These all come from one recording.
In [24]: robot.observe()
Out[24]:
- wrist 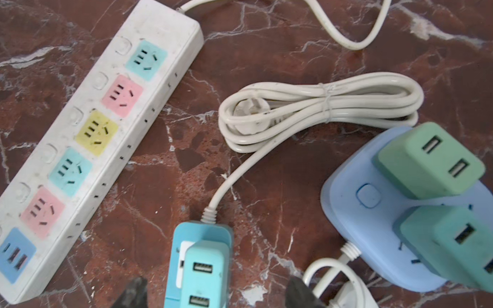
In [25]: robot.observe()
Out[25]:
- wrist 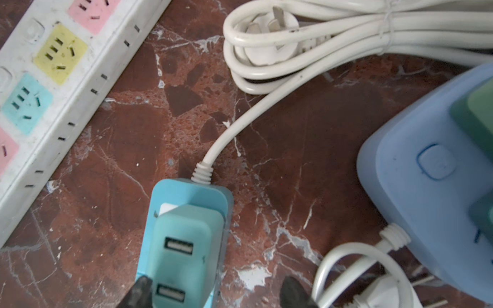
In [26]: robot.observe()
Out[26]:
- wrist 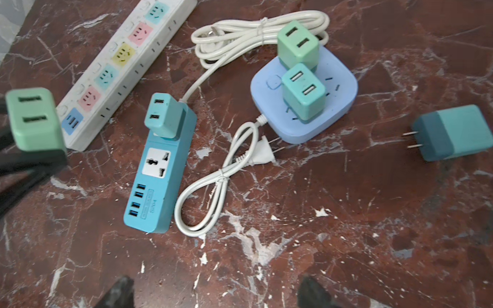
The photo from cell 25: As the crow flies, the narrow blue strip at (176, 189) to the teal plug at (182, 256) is 0.05 metres.
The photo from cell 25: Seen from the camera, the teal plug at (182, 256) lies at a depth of 0.10 metres.
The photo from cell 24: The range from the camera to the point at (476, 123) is 0.25 metres.
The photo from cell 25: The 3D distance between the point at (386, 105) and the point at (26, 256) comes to 0.29 metres.
